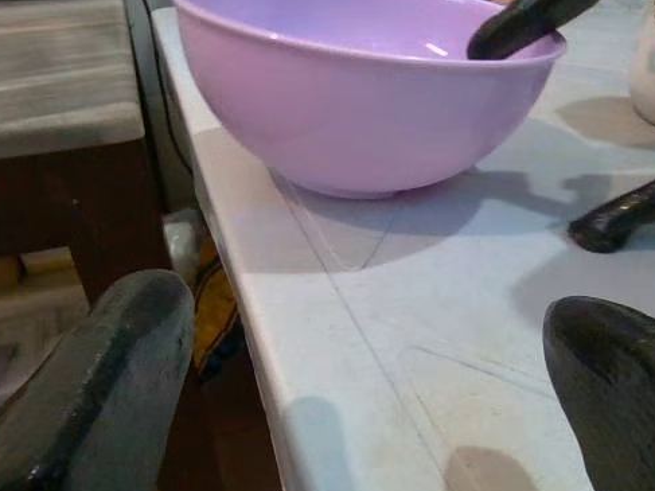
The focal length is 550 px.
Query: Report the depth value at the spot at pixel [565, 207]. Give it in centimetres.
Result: Around 21.2cm.
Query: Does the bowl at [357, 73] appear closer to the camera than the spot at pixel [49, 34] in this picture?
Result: Yep.
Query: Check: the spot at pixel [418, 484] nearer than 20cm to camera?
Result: Yep.
